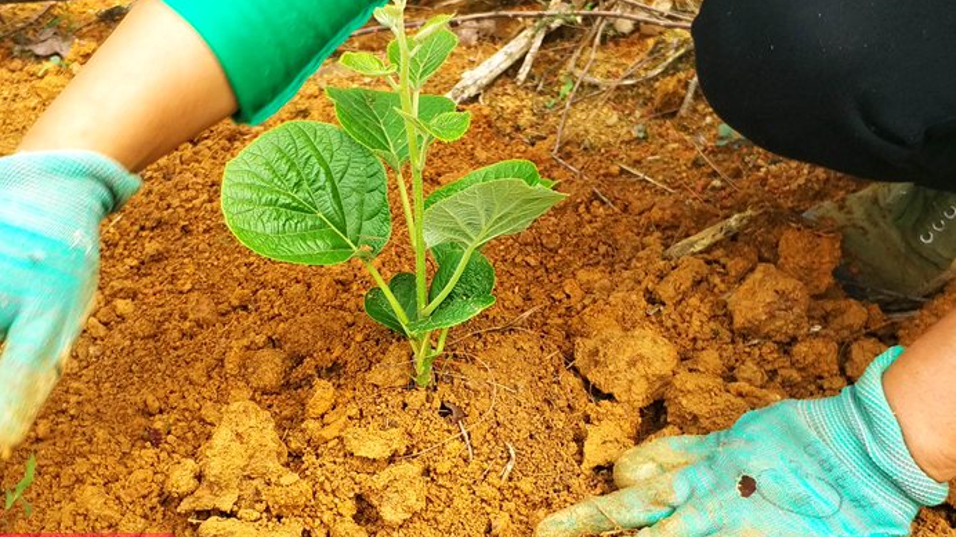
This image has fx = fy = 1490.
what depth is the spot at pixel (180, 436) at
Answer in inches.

30.5 in

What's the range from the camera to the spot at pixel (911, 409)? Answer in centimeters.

68.2 cm

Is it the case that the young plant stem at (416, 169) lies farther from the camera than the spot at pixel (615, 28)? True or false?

false

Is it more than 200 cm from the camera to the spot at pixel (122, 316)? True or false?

false

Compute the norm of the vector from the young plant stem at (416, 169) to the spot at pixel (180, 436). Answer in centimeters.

19.8 cm

